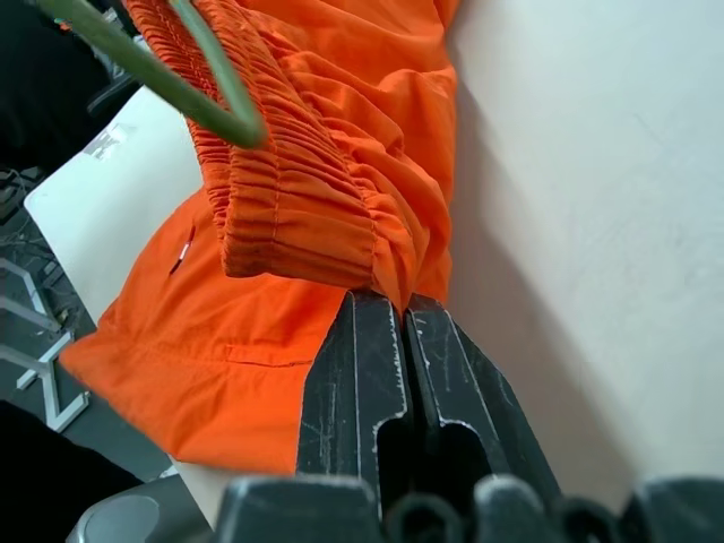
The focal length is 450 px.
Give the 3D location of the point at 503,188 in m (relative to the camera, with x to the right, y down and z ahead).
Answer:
(0.072, -0.040, 0.217)

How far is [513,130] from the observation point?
23.2 centimetres

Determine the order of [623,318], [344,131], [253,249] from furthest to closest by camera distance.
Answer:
[623,318] > [344,131] > [253,249]

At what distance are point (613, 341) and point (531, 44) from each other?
0.594 ft

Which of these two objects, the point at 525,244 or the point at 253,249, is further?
the point at 525,244

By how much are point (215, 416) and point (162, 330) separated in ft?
0.226

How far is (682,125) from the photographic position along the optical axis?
0.616 feet

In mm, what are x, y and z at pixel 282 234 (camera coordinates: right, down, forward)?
(-14, -7, 84)

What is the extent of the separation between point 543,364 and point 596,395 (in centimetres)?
2.0

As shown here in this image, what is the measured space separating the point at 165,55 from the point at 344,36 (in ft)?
0.376

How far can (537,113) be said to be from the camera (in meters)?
0.230

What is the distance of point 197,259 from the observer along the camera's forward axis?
10.04 inches

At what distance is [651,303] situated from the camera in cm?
16.4

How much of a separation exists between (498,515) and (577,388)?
0.129 m

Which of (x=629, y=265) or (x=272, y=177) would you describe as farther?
(x=629, y=265)

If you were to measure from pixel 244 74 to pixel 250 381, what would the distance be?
13.3 centimetres

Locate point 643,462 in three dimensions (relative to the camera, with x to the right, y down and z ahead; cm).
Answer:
(9.3, 6.3, 14.4)

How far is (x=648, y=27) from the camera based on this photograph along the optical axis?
219 millimetres

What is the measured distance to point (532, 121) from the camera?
229 mm

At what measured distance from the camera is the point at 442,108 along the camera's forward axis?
17.3 cm

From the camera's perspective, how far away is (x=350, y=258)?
0.086 meters

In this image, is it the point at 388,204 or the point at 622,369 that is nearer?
the point at 388,204

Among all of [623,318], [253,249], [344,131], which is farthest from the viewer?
[623,318]
